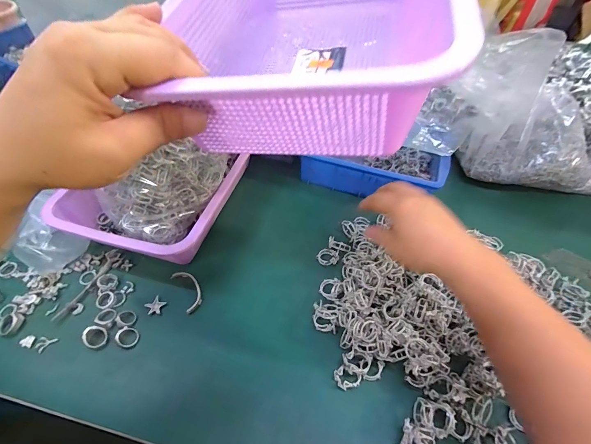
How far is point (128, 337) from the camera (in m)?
0.38
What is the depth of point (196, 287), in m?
0.42
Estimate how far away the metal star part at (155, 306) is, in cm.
41.2
